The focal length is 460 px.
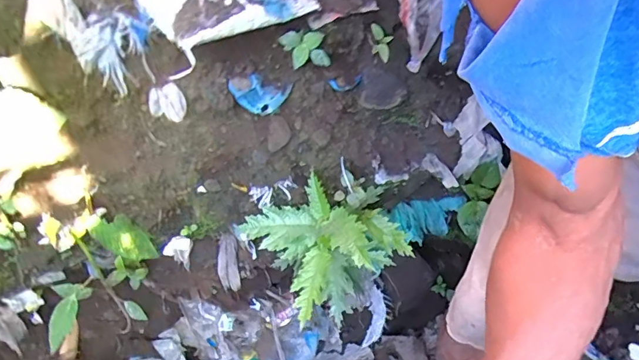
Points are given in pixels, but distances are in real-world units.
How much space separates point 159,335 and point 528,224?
1.984 ft

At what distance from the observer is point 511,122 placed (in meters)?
0.231

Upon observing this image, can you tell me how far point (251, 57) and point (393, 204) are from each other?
313 mm

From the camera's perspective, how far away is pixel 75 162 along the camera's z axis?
1.823ft

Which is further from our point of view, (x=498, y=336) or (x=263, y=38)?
(x=263, y=38)

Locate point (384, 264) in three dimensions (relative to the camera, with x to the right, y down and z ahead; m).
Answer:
(0.097, 0.126, 0.678)

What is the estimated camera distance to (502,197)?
53.8 centimetres

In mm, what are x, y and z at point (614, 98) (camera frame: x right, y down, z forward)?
(142, -39, 218)

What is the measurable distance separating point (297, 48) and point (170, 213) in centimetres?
27.1

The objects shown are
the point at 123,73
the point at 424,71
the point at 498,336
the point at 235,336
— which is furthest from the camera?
the point at 235,336

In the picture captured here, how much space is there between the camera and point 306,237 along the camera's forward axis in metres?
0.631

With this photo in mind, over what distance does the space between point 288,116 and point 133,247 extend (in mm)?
240

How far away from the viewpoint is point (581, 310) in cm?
33.4

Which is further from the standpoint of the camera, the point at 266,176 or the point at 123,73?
the point at 266,176

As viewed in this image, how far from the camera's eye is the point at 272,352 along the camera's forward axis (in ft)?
2.791

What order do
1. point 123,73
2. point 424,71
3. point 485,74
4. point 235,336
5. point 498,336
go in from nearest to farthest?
point 485,74 → point 498,336 → point 123,73 → point 424,71 → point 235,336

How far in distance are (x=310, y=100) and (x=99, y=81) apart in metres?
0.236

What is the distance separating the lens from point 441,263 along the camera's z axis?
39.25 inches

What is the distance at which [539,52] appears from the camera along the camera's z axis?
19.8 cm

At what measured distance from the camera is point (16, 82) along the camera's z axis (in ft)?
1.585

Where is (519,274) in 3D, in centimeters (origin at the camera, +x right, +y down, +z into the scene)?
(15.2, 7.2, 34.2)

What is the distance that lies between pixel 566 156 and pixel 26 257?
58.0cm

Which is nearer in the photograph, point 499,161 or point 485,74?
point 485,74
